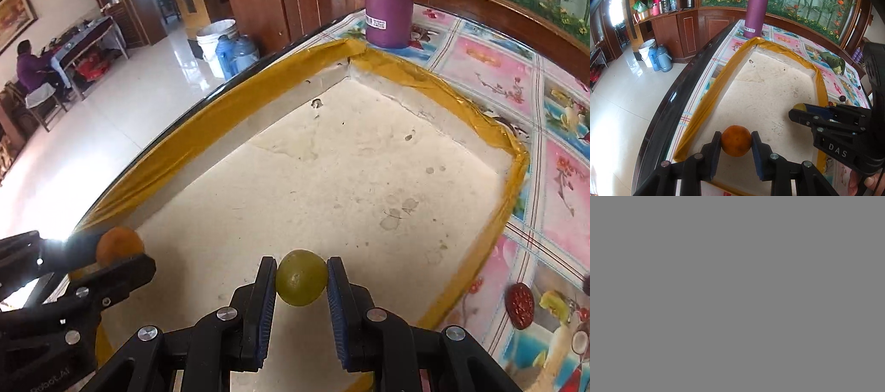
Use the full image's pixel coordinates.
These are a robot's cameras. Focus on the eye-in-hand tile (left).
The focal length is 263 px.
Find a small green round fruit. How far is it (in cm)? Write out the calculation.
Pixel: (302, 276)
Edge pixels: (278, 265), (322, 291)
Size in the image = sqrt((322 - 278)**2 + (291 - 265)**2) = 51 px
True size ~ 2.3 cm
Distance = focal length * true size / size in the image = 263 * 2.3 / 51 = 11.9 cm
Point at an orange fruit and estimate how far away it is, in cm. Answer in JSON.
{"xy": [117, 244], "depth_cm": 12.2}
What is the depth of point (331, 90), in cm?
22.8
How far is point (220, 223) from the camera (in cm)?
17.7
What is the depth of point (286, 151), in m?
0.202
